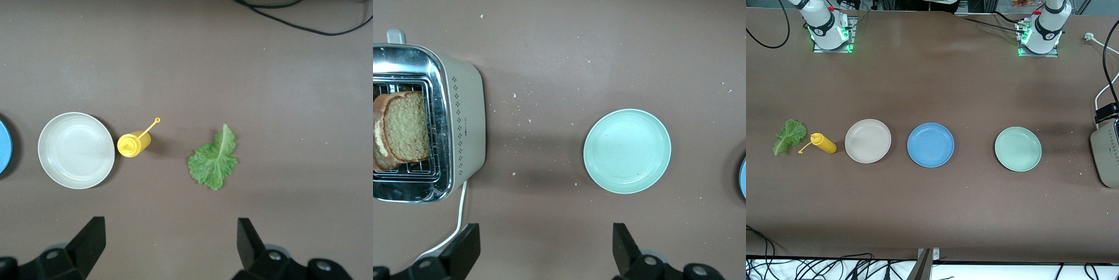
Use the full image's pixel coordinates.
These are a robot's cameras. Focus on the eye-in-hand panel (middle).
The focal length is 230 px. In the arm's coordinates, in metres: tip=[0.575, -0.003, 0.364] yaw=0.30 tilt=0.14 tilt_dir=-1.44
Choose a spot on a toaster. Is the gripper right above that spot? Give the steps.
Toaster: at (463, 131)
Where the gripper would land: (560, 133)
Error right in the picture ≈ -0.166 m
Error up in the picture ≈ 0.031 m
Picture right, in the arm's axes = (cos(yaw), sin(yaw)) = (cos(0.30), sin(0.30)) = (0.955, 0.296)
Picture up, in the arm's axes = (-sin(yaw), cos(yaw)) = (-0.296, 0.955)
Move = error right · picture right + error up · picture up = -0.166 · (0.955, 0.296) + 0.031 · (-0.296, 0.955) = (-0.168, -0.020) m
New position = tip + move = (0.575, -0.003) + (-0.168, -0.020) = (0.407, -0.023) m
Distance to move = √((-0.168)² + (-0.020)²) = 0.169 m
Lined up (within 0.02 m)? 0.169 ≥ 0.02, so no
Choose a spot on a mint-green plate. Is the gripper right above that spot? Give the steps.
Mint-green plate: at (627, 150)
Where the gripper would land: (560, 133)
Error right in the picture ≈ 0.155 m
Error up in the picture ≈ -0.043 m
Picture right, in the arm's axes = (cos(yaw), sin(yaw)) = (cos(0.30), sin(0.30)) = (0.955, 0.296)
Picture up, in the arm's axes = (-sin(yaw), cos(yaw)) = (-0.296, 0.955)
Move = error right · picture right + error up · picture up = 0.155 · (0.955, 0.296) + (-0.043) · (-0.296, 0.955) = (0.161, 0.005) m
New position = tip + move = (0.575, -0.003) + (0.161, 0.005) = (0.736, 0.002) m
Distance to move = √(0.161² + 0.005²) = 0.161 m
Lined up (within 0.02 m)? 0.161 ≥ 0.02, so no
